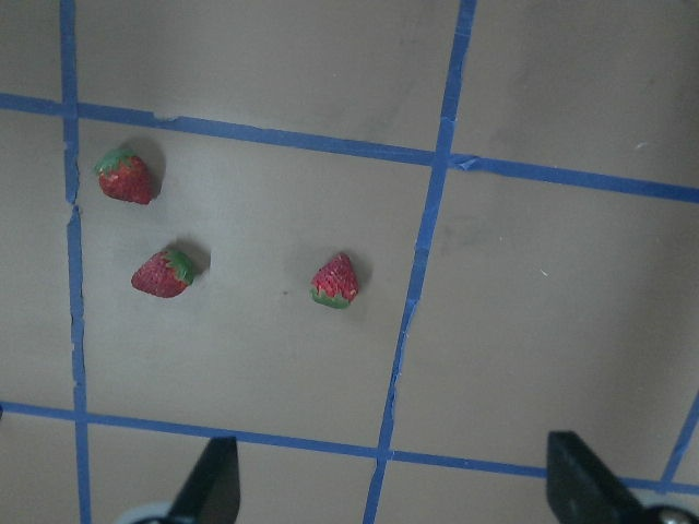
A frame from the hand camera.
What depth would a depth sensor at the camera report for point x=635, y=275? Use centimeters. Answer in JSON.
Answer: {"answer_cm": 35.6}
Find the depth of point x=510, y=138. Use centimeters. Answer in JSON.
Answer: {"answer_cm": 32.6}
what depth is point x=639, y=265 at
Use centimeters. Answer in JSON.
Answer: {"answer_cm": 35.3}
point x=387, y=182 or point x=594, y=402 nearer to camera
Answer in JSON.
Answer: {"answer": "point x=387, y=182"}
depth from camera for point x=684, y=418
Use centimeters. Answer in JSON.
Answer: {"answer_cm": 39.4}
distance from camera to point x=439, y=309? Use centimeters. Answer in JSON.
Answer: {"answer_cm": 36.6}
Estimate the real-world distance between point x=684, y=418 and point x=510, y=138. Use centimeters. Answer in JSON.
Answer: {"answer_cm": 26.5}
